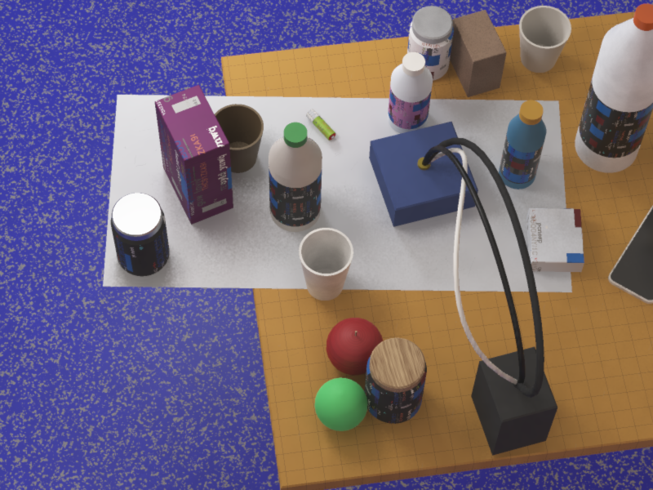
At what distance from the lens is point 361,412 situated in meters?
2.12

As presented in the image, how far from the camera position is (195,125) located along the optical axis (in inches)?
85.58

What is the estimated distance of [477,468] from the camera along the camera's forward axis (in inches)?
85.26

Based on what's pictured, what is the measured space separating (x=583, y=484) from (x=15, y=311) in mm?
1035

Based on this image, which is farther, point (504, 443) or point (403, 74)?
point (403, 74)

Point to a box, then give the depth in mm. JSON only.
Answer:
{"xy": [195, 153], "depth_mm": 2154}

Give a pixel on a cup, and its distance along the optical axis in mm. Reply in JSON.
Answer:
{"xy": [326, 262], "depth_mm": 2254}

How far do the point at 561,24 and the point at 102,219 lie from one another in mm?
1062

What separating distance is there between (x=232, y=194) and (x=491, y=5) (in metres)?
1.23

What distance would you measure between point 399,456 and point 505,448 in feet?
0.44

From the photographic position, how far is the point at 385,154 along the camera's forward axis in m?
2.30

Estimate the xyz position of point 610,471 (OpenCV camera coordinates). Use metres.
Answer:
(0.482, 0.385, 2.893)

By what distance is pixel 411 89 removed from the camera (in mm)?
2279

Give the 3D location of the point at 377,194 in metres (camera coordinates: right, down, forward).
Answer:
(0.070, -0.069, 2.325)

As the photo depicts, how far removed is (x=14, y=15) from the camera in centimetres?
331.5

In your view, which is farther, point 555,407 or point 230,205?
point 230,205

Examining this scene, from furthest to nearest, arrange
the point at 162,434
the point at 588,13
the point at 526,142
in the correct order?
the point at 588,13 → the point at 162,434 → the point at 526,142

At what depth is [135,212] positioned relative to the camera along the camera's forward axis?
2.18 metres

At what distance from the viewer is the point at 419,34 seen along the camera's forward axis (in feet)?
7.63
